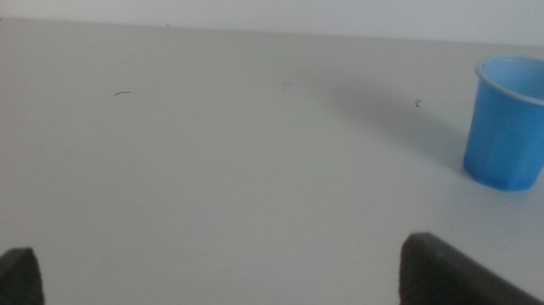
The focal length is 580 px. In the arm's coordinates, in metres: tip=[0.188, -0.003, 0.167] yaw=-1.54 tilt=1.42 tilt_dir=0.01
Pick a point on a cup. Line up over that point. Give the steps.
Cup: at (521, 120)
Where the gripper would land: below the picture
Offset right in the picture ~ 0.209 m
Offset up in the picture ~ 0.242 m
Picture right, in the arm's axes = (cos(yaw), sin(yaw)) = (cos(-1.54), sin(-1.54)) = (0.031, -1.000)
Picture up, in the arm's axes = (-sin(yaw), cos(yaw)) = (1.000, 0.031)
Move = offset right * picture right + offset up * picture up = 0.209 * (0.031, -1.000) + 0.242 * (1.000, 0.031) = (0.248, -0.201) m
Goal = tip + move = (0.188, -0.003) + (0.248, -0.201) = (0.436, -0.204) m
Distance to move = sqrt(0.248**2 + (-0.201)**2) = 0.319 m
Lined up already (within 0.02 m)? 0.319 >= 0.02, so no
